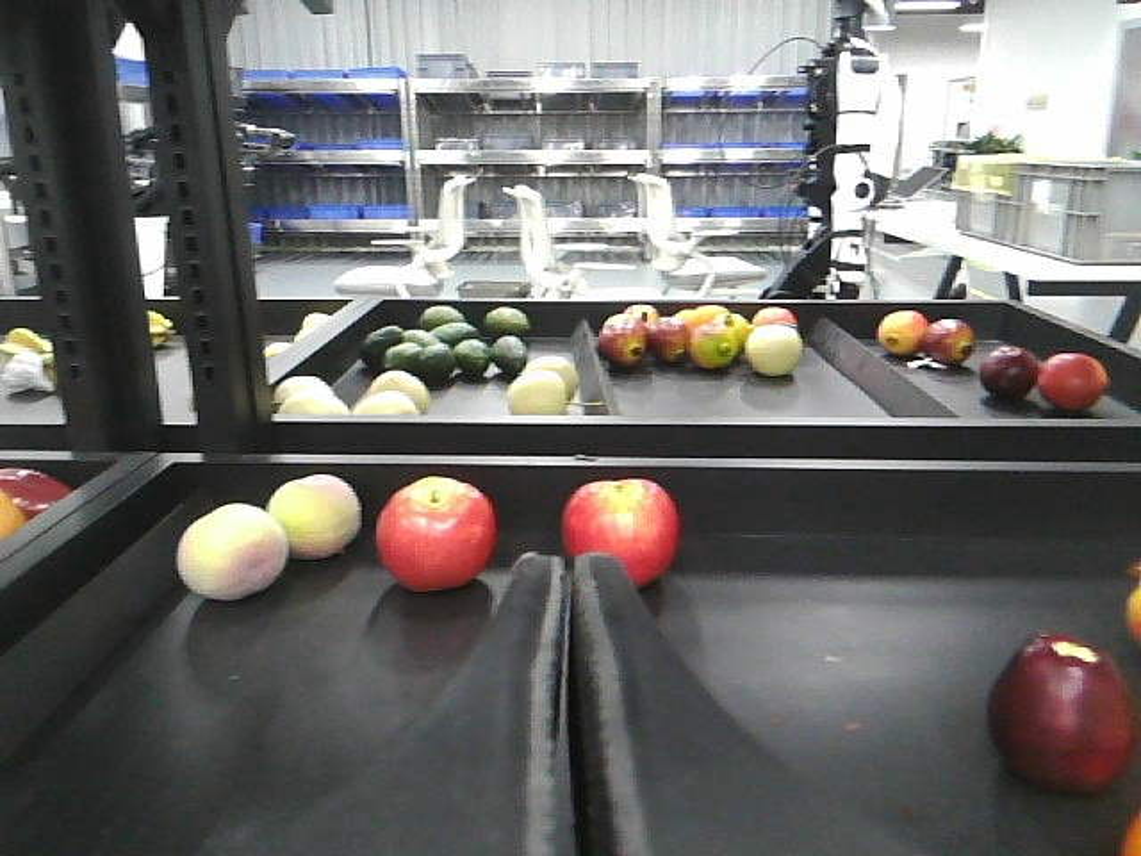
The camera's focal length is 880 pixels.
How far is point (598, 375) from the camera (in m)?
1.222
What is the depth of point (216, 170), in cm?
82.5
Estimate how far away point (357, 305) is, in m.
1.587
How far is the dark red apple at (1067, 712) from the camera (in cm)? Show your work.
Physical size ≈ 8.4 cm
Opposite edges: (1033, 781), (1099, 649)
Size in pixels = √((1099 - 1033)² + (781 - 649)²) = 148 px
Depth = focal length × physical size / size in pixels = 880 × 8.4 / 148 = 49.9 cm
